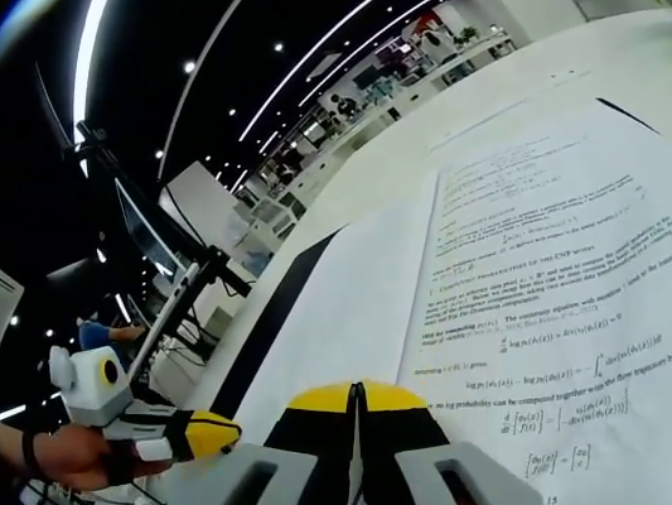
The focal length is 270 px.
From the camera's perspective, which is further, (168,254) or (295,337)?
(168,254)

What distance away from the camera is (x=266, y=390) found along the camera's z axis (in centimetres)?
20.4

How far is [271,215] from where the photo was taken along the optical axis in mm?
3318

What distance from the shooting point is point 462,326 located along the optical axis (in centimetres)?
10.6

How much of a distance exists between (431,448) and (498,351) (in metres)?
0.049

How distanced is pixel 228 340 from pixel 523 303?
0.456 m

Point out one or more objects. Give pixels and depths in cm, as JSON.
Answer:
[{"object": "printed text", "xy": [542, 288], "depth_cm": 8.4}]

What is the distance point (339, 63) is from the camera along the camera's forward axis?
16.538ft

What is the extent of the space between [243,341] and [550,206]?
1.291 feet

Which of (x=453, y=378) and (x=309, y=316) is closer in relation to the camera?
(x=453, y=378)

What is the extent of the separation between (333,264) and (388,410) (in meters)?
0.224

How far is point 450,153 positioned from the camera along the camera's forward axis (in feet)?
0.957

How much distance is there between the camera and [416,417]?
7.2 cm

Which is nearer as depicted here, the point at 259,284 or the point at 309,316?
the point at 309,316

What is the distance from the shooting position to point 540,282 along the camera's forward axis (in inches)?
3.44

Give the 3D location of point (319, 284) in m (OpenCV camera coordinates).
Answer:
(-0.018, 0.035, 0.286)

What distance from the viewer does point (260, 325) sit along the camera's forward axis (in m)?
0.354

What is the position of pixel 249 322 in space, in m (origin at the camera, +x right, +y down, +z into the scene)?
(-0.144, 0.113, 0.412)
